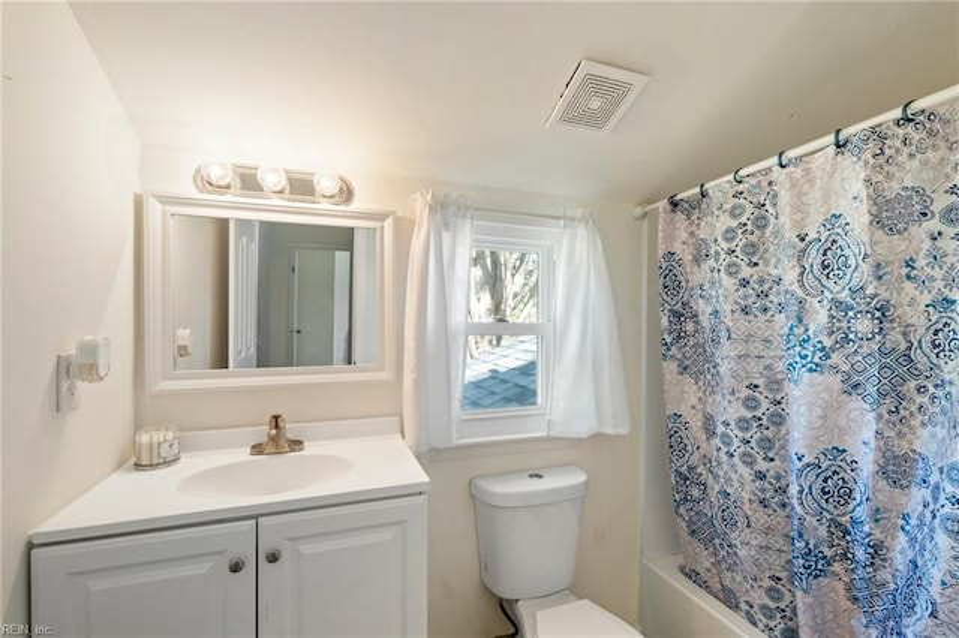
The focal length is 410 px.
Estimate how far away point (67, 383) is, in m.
0.922
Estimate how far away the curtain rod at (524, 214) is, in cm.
171.3
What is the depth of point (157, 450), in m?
1.203
